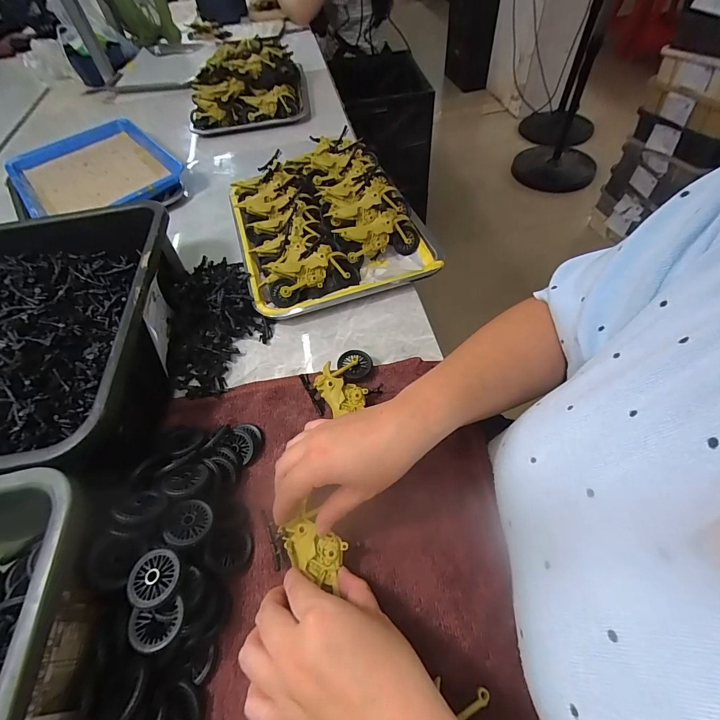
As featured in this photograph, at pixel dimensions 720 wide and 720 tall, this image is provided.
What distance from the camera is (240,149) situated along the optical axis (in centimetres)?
82.1

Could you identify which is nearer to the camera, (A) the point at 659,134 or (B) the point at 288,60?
(B) the point at 288,60

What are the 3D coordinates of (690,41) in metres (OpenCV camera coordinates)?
(1.007, -0.973, 1.120)

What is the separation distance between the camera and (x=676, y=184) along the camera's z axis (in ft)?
4.378

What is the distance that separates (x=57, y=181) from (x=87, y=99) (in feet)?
1.988

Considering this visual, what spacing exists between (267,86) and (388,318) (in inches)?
27.71

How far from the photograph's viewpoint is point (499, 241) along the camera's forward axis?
6.367 feet

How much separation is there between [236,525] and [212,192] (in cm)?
62.0

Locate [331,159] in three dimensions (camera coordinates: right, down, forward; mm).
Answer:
(-48, -332, 608)

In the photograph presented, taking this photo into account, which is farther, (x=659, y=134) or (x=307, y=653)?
(x=659, y=134)

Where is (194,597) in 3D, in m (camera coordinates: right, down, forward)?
(-0.120, 0.172, 0.266)

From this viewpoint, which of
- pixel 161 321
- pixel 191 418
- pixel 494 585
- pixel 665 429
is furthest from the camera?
pixel 161 321

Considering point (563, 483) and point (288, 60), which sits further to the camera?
point (288, 60)

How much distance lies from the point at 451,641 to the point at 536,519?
0.117m

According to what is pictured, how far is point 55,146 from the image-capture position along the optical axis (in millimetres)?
771

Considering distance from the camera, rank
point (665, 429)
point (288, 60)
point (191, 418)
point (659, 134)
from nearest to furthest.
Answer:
point (665, 429)
point (191, 418)
point (288, 60)
point (659, 134)

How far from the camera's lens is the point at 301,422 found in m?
0.381

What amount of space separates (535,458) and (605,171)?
244.3cm

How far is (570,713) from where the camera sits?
18.4cm

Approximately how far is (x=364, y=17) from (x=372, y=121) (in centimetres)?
59.2

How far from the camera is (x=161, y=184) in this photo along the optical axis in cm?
64.0

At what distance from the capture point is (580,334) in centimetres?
29.5

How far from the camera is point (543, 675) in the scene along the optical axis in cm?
20.2
